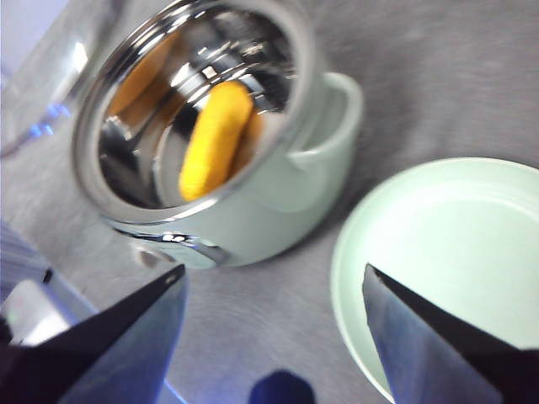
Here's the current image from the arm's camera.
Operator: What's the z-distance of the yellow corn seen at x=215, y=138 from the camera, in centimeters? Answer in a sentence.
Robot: The yellow corn seen at x=215, y=138 lies at roughly 35.2 cm from the camera.
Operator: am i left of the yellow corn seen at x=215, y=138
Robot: No
